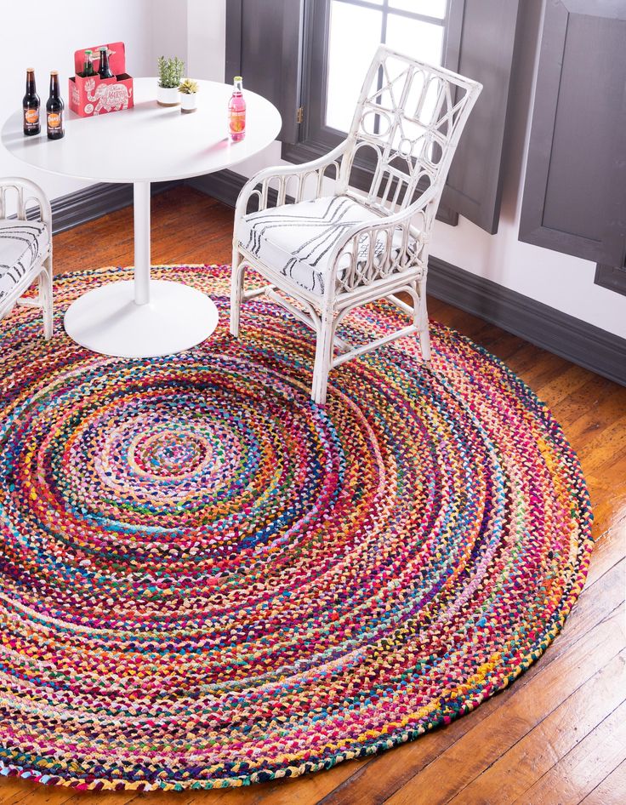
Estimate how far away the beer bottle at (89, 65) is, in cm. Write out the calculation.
Edges: (85, 50), (89, 77)
True size ≈ 8.3 cm
Size in pixels = √((89 - 85)² + (77 - 50)²) = 27 px
Focal length ≈ 980 px
Distance = focal length × true size / size in pixels = 980 × 8.3 / 27 = 301.3 cm
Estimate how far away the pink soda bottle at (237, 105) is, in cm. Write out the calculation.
Edges: (237, 76), (236, 142)
True size ≈ 20.2 cm
Size in pixels = √((237 - 236)² + (142 - 76)²) = 66 px
Distance = focal length × true size / size in pixels = 980 × 20.2 / 66 = 299.9 cm
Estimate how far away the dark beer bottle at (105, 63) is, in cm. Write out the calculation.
Edges: (100, 47), (106, 78)
True size ≈ 9.9 cm
Size in pixels = √((106 - 100)² + (78 - 47)²) = 32 px
Distance = focal length × true size / size in pixels = 980 × 9.9 / 32 = 303.2 cm
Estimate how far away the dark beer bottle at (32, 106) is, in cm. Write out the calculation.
Edges: (30, 68), (31, 136)
True size ≈ 20.2 cm
Size in pixels = √((31 - 30)² + (136 - 68)²) = 68 px
Distance = focal length × true size / size in pixels = 980 × 20.2 / 68 = 291.1 cm
